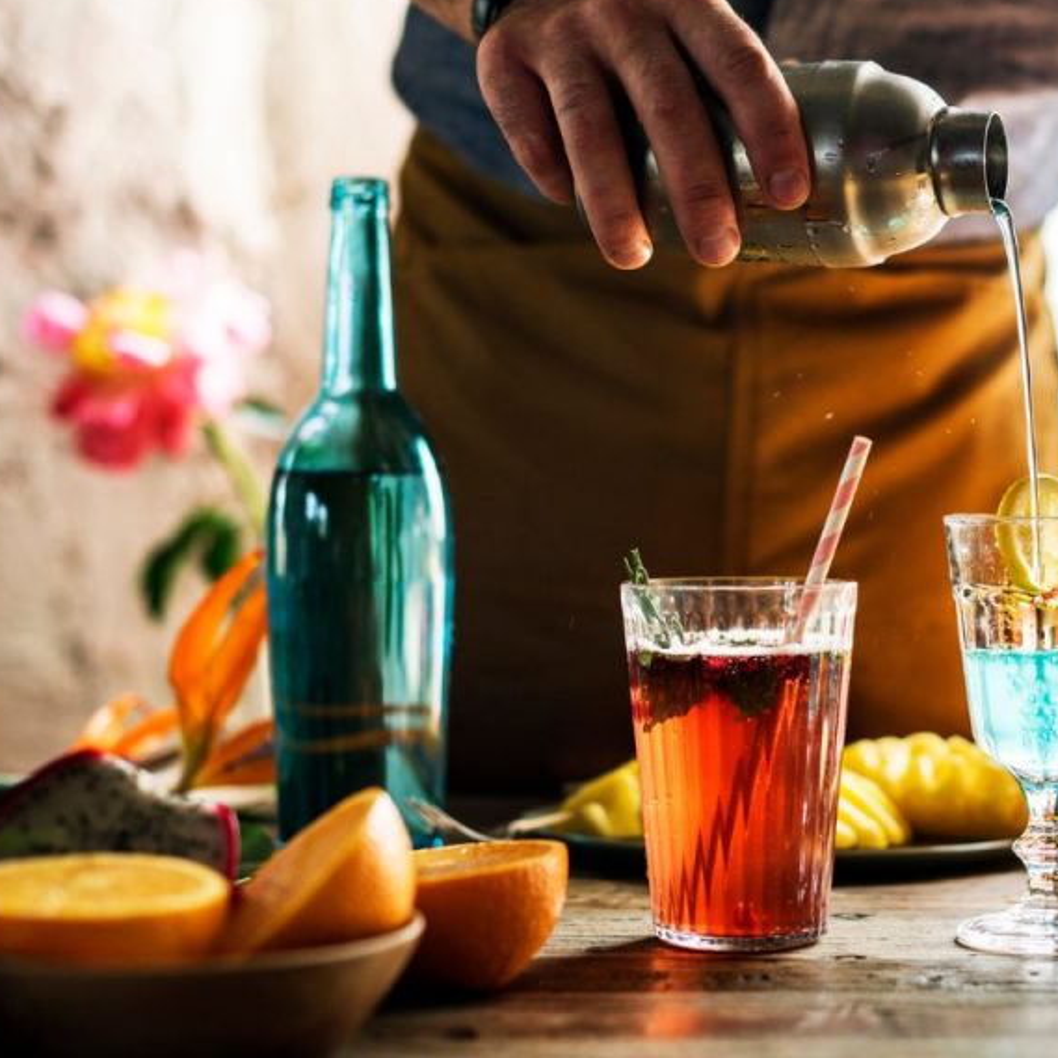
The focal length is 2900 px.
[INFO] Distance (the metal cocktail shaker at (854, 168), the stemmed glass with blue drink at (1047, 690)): 0.23 m
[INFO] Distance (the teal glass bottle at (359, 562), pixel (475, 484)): 0.42 m
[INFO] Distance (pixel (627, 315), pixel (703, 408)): 0.07 m
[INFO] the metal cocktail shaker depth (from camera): 1.18 m
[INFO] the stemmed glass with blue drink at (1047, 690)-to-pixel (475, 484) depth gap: 0.54 m
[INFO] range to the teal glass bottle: 1.28 m
